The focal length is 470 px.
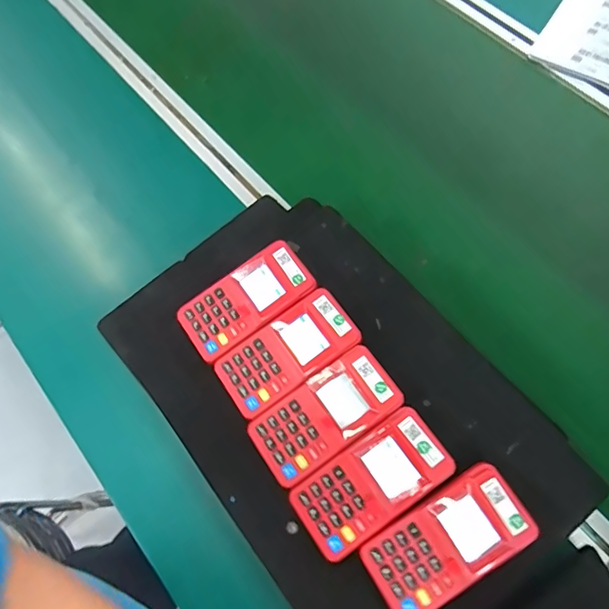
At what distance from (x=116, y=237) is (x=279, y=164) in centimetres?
46.0

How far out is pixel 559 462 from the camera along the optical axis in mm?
374

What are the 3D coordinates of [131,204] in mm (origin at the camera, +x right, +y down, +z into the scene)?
(-222, -128, 600)

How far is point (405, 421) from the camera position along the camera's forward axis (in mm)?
374

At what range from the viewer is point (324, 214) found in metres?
0.479

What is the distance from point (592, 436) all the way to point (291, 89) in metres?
0.791

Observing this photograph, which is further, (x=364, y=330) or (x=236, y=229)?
(x=236, y=229)

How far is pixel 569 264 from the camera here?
30.29 inches

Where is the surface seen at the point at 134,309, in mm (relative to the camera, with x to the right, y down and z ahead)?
(-189, 5, 520)

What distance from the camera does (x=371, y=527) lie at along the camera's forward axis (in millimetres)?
357

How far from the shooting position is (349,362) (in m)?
0.395

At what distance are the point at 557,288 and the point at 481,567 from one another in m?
0.571

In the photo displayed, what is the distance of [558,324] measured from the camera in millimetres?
781

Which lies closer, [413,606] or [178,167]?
[413,606]

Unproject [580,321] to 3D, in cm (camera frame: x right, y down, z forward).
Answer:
(45.0, 2.8, 76.6)

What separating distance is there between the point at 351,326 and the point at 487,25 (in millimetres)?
533

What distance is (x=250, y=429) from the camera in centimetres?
39.2

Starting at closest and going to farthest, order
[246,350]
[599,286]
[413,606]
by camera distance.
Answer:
[413,606]
[246,350]
[599,286]

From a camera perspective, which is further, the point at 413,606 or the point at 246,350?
the point at 246,350

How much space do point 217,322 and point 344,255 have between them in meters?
0.137

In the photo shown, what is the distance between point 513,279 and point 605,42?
0.356m

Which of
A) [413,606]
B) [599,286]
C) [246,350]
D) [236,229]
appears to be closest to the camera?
[413,606]

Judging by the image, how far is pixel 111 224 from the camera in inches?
23.84
